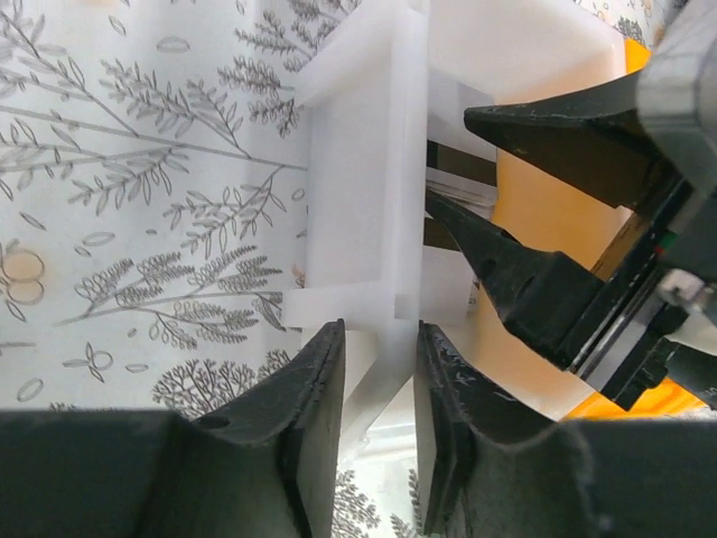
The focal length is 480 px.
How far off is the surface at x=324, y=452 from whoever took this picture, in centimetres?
Around 9.5 cm.
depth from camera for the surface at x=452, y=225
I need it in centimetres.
Around 17.0 cm.
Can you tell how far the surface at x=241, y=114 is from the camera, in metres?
Around 0.192 m.
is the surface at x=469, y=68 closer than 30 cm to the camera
Yes.
